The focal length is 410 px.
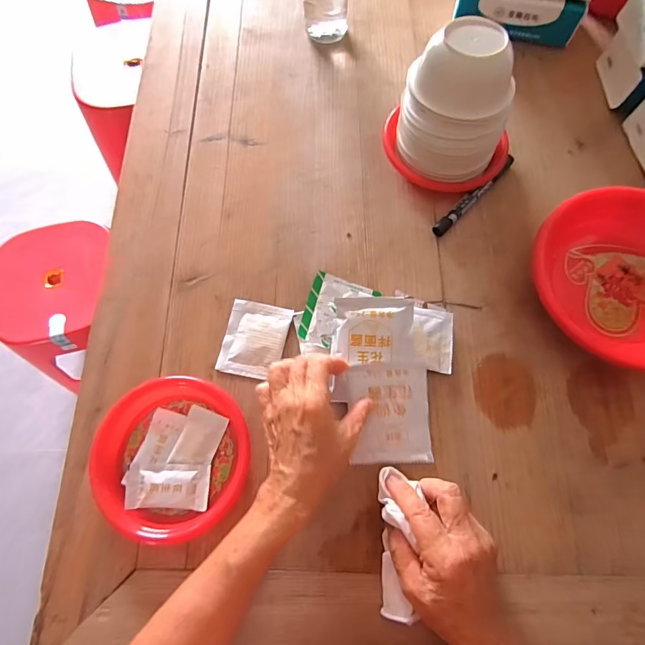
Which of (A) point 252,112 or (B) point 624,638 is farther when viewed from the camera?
(A) point 252,112

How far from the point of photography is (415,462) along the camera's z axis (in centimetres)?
38.7

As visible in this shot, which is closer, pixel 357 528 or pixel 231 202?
pixel 357 528

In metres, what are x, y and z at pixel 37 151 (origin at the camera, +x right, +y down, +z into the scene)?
(-1.216, -0.727, 1.749)

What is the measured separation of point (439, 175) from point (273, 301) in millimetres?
233

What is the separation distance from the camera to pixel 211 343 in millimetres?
435

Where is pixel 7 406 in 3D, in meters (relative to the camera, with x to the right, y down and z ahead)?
(-0.913, 0.242, 1.189)

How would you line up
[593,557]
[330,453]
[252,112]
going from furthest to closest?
[252,112] → [593,557] → [330,453]

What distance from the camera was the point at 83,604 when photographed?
36.2 cm

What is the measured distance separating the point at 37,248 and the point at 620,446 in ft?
3.439

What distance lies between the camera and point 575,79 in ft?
1.790

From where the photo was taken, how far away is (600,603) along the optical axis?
349 mm

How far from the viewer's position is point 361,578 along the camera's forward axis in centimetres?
36.1

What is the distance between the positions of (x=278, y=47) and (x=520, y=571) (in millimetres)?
675

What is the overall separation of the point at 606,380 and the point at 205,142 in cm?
52.9

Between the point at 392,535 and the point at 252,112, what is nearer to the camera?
the point at 392,535

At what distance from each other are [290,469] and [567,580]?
26.5 cm

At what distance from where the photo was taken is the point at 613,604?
34.9 centimetres

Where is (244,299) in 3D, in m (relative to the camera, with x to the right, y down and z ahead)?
(-0.084, -0.025, 0.446)

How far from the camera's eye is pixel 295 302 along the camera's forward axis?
1.469 ft

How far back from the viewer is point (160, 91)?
549 mm

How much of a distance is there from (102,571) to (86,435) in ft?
0.403

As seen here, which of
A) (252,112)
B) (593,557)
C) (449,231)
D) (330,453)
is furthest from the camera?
(252,112)
